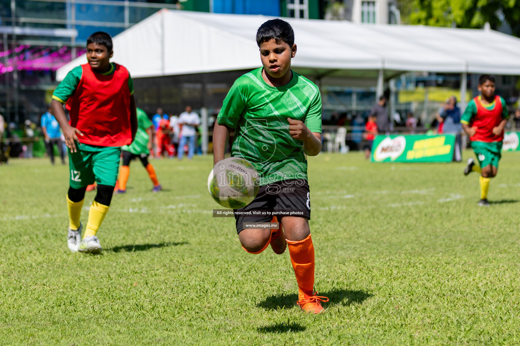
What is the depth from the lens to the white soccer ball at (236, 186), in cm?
362.9
